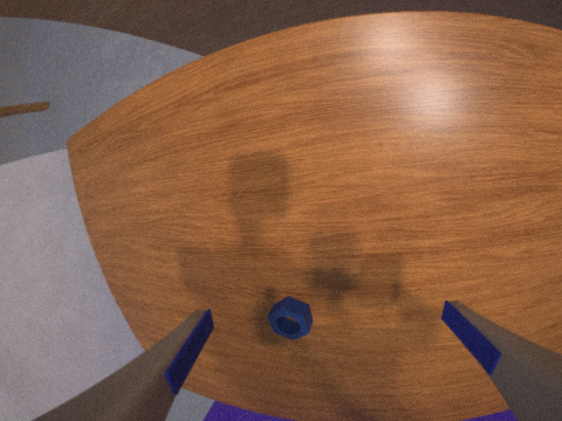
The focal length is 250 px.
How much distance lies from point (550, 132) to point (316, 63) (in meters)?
0.207

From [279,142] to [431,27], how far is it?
0.506 feet

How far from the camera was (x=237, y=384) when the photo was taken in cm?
34.0

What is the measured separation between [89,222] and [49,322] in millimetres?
267

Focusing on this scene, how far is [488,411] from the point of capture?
208 mm

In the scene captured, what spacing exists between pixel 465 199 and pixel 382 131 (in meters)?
0.086

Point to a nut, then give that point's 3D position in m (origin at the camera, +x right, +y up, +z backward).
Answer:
[287, 324], at (0.005, -0.119, -0.243)

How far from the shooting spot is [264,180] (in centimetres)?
21.1

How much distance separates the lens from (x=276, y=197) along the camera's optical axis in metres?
0.211

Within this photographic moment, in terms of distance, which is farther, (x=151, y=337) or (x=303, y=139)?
(x=151, y=337)

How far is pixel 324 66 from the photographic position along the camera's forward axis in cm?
16.5

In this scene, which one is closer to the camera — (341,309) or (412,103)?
(412,103)

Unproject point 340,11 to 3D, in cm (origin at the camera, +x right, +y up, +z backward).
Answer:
(13.8, 52.2, -49.5)

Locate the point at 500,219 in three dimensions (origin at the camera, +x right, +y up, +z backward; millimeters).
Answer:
(180, -7, -150)

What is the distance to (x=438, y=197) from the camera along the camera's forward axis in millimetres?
166

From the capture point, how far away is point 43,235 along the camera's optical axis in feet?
1.171

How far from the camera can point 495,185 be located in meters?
0.145

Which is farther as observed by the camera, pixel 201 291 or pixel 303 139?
pixel 201 291
